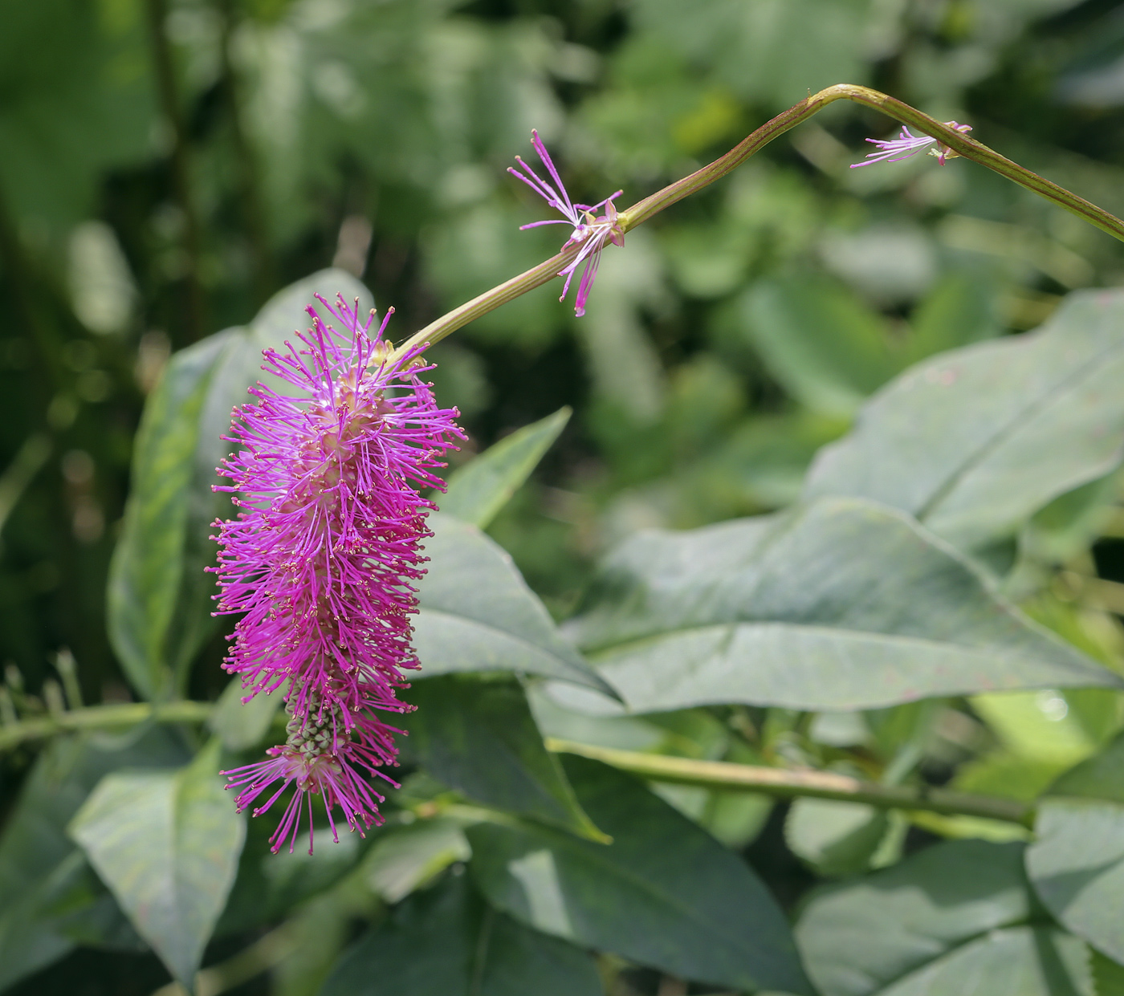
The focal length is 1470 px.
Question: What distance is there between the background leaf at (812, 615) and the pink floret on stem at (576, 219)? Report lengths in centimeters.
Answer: 7.3 cm.

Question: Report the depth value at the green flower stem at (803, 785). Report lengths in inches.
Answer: 8.8 in.

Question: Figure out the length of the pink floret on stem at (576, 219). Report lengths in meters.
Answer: 0.022 m.

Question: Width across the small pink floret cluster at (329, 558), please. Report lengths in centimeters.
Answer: 2.4 cm.

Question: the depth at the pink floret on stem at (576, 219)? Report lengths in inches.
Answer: 6.7 in.

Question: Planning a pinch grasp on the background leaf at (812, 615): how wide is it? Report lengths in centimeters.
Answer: 2.9 cm.

